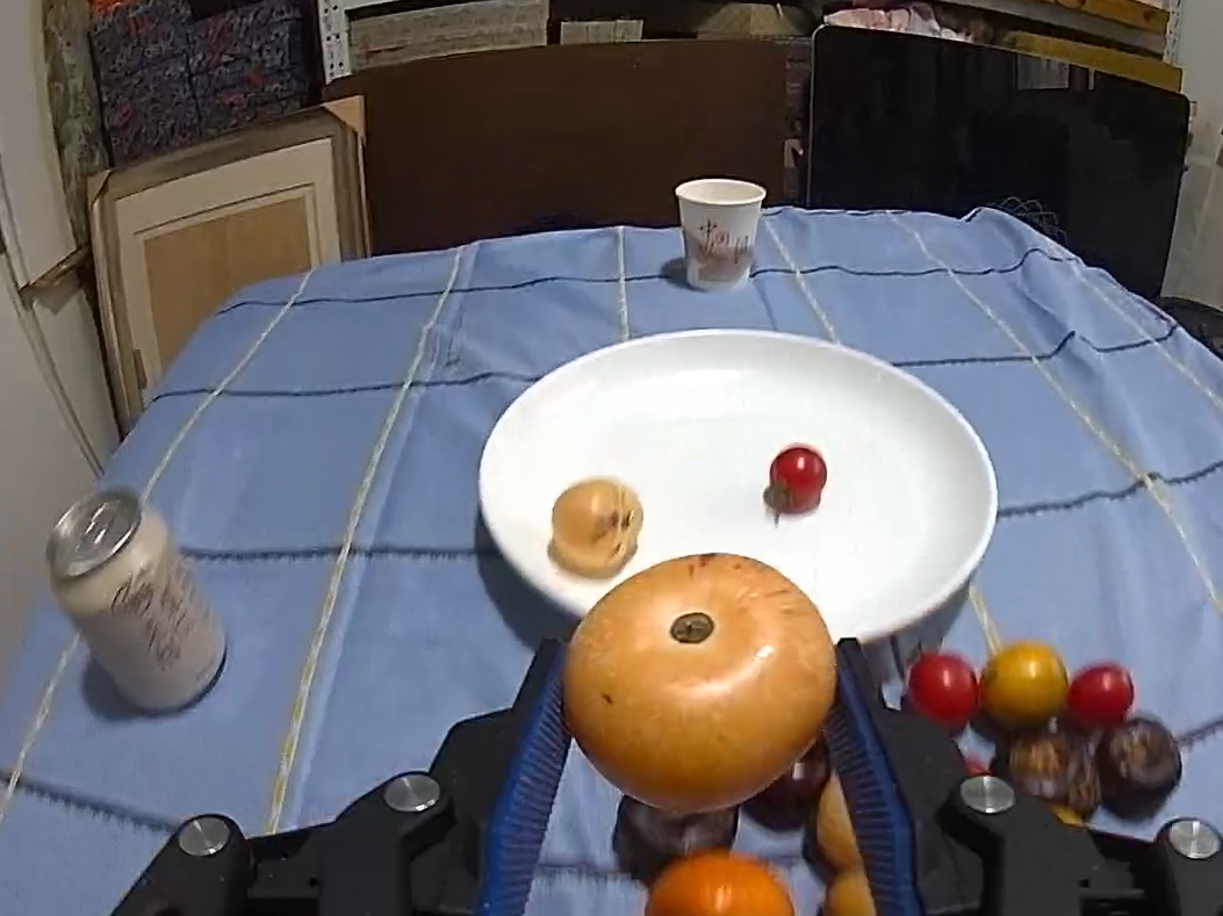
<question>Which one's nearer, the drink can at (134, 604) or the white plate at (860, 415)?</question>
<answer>The drink can.</answer>
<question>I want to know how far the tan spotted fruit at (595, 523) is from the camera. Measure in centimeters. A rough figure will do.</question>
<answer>30 cm.</answer>
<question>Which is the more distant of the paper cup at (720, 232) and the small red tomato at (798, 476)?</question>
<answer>The paper cup.</answer>
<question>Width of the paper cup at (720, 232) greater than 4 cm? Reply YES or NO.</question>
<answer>YES.</answer>
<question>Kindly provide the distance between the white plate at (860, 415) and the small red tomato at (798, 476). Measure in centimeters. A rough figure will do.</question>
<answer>9 cm.</answer>
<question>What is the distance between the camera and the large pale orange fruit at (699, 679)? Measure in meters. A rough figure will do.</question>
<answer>0.10 m.</answer>
